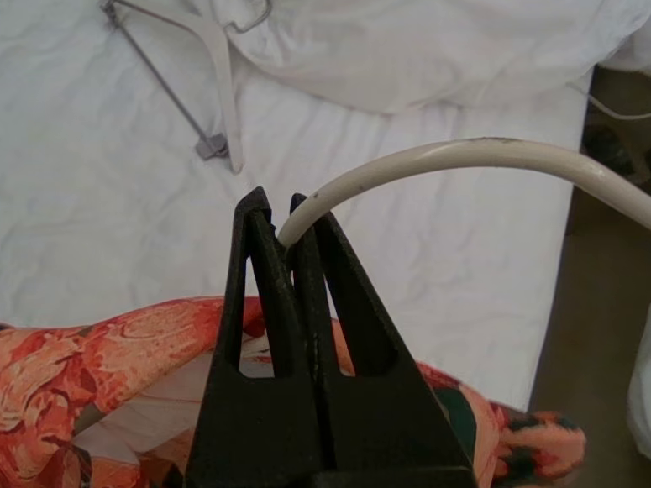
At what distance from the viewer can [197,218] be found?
0.809 meters

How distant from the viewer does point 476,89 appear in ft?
3.208

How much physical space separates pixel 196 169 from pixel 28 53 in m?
0.368

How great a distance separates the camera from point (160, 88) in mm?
905

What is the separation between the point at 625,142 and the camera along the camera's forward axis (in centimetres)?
152.9

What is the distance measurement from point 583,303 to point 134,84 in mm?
1348

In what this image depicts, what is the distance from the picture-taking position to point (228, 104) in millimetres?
885

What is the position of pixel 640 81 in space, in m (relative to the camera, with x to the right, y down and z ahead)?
(0.728, -0.383, 1.368)

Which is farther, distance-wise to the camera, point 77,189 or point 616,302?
point 616,302

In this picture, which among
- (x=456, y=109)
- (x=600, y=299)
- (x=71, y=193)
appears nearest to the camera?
(x=71, y=193)

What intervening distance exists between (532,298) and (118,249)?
2.075 feet

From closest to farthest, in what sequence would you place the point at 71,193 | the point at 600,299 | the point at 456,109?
1. the point at 71,193
2. the point at 456,109
3. the point at 600,299

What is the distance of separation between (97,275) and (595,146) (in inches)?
52.50

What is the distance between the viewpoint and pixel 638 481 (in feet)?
4.641

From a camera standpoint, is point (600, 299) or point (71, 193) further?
point (600, 299)

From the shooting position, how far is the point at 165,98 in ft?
2.950

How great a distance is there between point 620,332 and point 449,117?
0.950 meters

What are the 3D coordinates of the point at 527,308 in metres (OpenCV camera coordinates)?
(0.300, 0.097, 0.872)

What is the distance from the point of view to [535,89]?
1004mm

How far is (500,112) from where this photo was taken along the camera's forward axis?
41.70 inches

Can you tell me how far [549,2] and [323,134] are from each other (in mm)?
414

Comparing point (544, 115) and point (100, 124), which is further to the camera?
point (544, 115)

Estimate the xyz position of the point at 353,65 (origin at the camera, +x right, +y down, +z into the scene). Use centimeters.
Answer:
(4.4, -30.0, 91.8)
